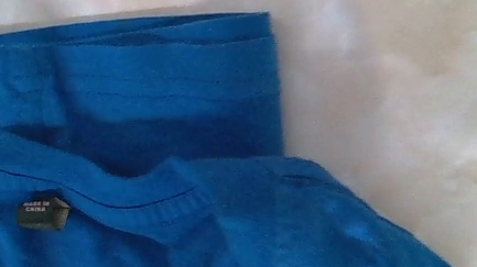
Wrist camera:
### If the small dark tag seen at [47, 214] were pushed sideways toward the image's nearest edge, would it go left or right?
left

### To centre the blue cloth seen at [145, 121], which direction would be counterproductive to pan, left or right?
right

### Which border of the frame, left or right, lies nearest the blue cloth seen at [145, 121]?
left

